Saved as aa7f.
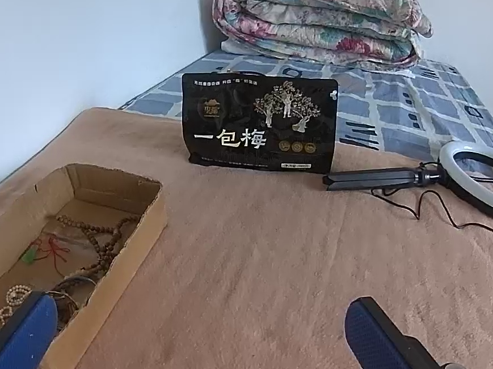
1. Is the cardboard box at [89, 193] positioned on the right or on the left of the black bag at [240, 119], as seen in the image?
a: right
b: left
b
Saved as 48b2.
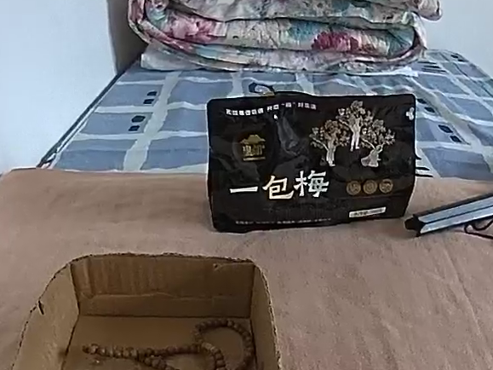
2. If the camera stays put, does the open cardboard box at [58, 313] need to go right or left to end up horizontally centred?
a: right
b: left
a
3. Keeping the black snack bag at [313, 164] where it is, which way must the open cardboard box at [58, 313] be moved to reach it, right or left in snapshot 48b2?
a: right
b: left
a
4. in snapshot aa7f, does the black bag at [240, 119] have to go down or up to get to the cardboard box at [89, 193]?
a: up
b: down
b
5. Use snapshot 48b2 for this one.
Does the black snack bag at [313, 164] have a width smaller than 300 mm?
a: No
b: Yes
b
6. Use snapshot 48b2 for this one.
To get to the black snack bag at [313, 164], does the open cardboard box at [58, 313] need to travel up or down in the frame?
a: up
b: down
a
